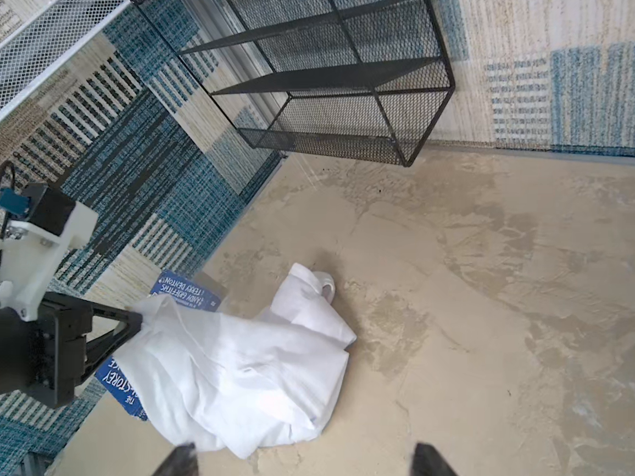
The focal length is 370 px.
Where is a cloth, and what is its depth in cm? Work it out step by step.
Pixel: (238, 382)
Edges: (136, 390), (351, 342)
Size in the image = √((351 - 136)² + (390 - 342)²) = 220 px
Actual size ≈ 22.1 cm
Distance = focal length × actual size / size in the image = 370 × 22.1 / 220 = 37.2 cm
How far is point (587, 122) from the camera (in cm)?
40.5
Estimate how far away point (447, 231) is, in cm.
44.6
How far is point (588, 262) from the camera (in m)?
0.346
